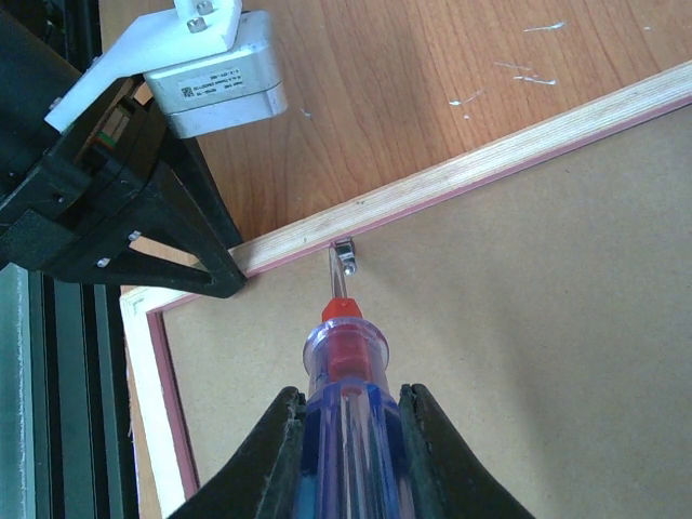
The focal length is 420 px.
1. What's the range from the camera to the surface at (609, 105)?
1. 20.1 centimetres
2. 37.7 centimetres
1
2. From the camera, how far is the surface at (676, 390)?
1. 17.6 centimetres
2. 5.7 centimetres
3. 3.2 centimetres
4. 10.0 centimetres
1
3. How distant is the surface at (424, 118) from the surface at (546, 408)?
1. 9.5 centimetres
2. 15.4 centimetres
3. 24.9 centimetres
2
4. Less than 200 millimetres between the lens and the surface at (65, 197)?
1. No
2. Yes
2
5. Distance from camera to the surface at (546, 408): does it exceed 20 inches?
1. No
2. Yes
1
